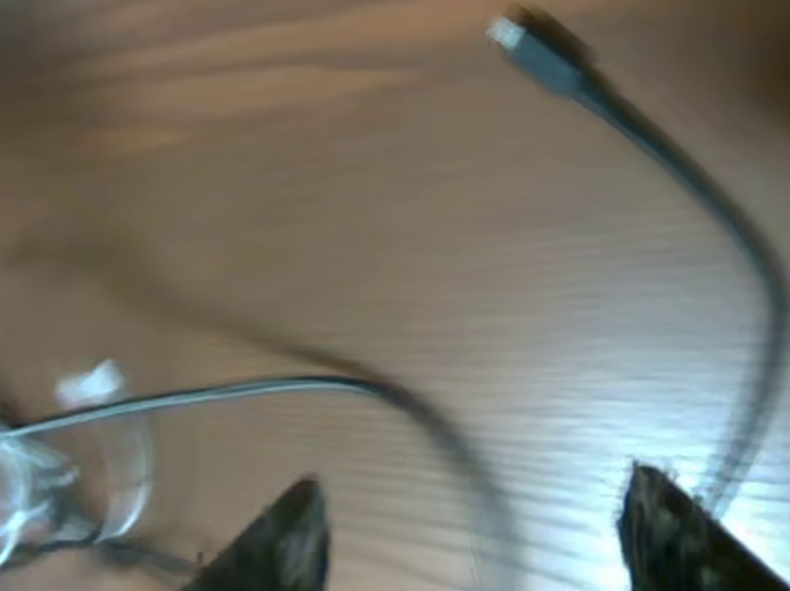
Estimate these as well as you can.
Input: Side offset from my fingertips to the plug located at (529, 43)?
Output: Right by 0.017 metres
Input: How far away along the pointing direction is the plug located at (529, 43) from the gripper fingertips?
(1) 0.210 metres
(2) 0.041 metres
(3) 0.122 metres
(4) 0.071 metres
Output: 3
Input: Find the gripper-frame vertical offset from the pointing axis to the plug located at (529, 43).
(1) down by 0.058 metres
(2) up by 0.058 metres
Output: 2
